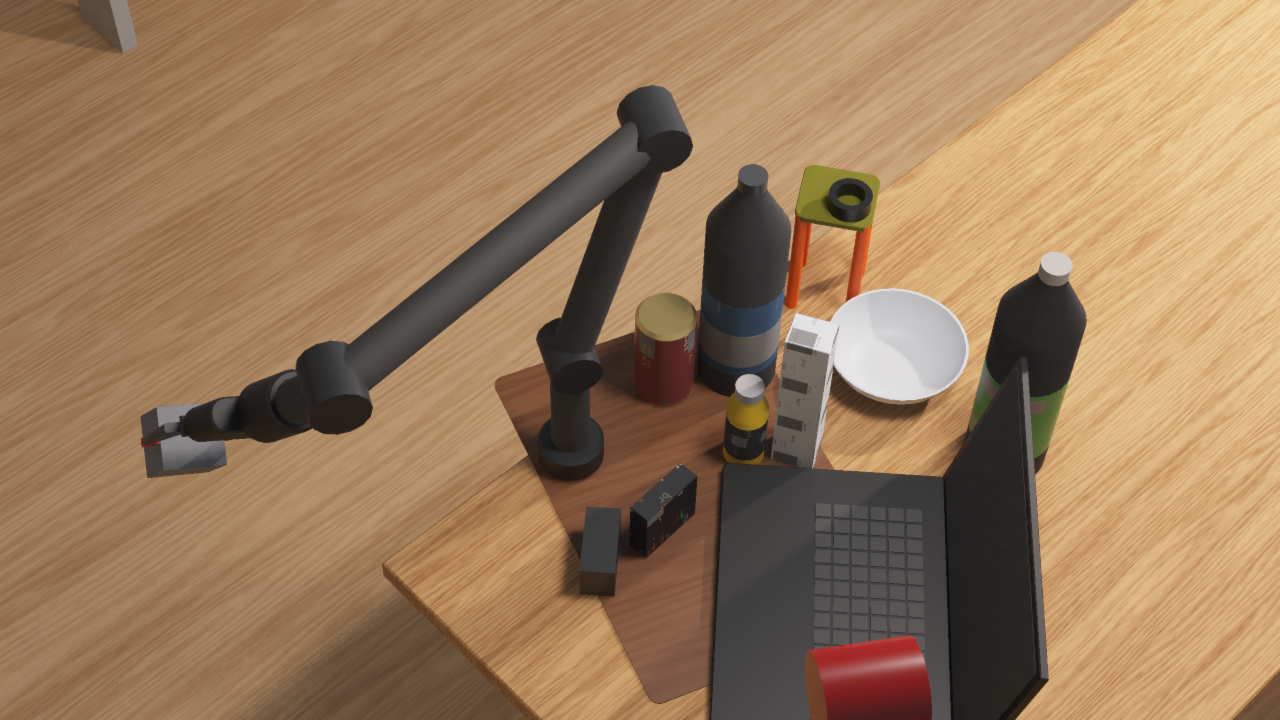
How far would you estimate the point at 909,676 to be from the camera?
1319mm

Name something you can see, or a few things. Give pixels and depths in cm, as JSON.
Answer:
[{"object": "can", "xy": [664, 348], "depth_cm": 208.8}, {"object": "laptop", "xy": [886, 573], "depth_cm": 203.2}]

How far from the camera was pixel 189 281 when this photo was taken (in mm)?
3086

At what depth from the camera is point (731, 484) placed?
2.096 m

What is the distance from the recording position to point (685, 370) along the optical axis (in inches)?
83.94

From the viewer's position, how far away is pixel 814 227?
125.01 inches

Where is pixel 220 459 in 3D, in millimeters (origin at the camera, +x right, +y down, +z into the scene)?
(-402, 95, 1895)

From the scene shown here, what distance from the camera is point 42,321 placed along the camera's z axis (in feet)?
9.949

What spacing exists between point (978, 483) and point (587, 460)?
0.408m

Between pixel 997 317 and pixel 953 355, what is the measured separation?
233 millimetres

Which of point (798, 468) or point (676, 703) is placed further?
point (798, 468)

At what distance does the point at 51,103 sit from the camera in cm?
331.7

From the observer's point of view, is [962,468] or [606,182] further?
[962,468]

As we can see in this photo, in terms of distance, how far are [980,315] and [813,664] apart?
99.7 cm

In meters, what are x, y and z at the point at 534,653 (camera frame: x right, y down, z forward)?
(-0.106, 0.294, 1.984)

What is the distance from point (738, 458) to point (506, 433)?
86.2 cm

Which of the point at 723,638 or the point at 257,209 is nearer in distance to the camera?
the point at 723,638

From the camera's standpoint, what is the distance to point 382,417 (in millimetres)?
2932
